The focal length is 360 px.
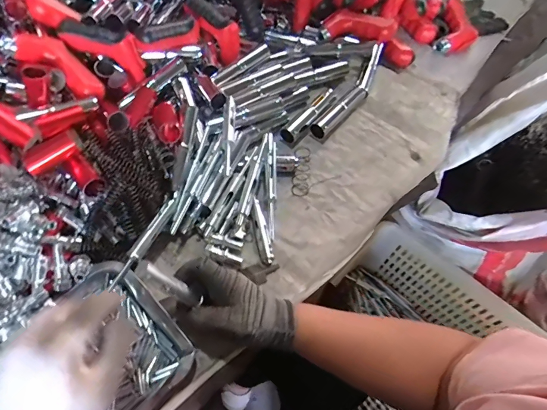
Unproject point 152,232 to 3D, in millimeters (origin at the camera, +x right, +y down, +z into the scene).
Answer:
(-151, 35, 435)

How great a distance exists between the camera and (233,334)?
1.191 feet

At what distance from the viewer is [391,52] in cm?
70.1

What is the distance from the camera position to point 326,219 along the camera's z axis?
521 mm

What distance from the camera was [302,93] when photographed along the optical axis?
25.22 inches

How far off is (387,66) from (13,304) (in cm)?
70.8

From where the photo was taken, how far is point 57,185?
43.5 centimetres

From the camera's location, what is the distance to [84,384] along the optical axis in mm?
238

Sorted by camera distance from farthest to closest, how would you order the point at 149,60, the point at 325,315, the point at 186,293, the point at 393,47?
the point at 393,47 → the point at 149,60 → the point at 325,315 → the point at 186,293

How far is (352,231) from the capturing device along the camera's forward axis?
1.690ft

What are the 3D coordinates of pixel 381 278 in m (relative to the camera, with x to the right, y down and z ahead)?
(0.293, 0.203, 1.038)

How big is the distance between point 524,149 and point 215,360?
0.854 m

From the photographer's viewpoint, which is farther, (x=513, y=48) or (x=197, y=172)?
(x=513, y=48)

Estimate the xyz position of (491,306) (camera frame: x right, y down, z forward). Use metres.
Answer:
(0.459, 0.216, 0.826)

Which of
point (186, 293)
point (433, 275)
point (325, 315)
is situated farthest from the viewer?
point (433, 275)

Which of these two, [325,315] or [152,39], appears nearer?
[325,315]

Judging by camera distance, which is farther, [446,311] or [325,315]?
[446,311]

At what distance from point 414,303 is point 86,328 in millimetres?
933

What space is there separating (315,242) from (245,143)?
0.565ft

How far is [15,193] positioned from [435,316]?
3.183 feet

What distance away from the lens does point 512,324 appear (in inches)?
32.39

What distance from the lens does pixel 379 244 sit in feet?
3.114

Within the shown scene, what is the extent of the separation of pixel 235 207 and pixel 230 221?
21 millimetres
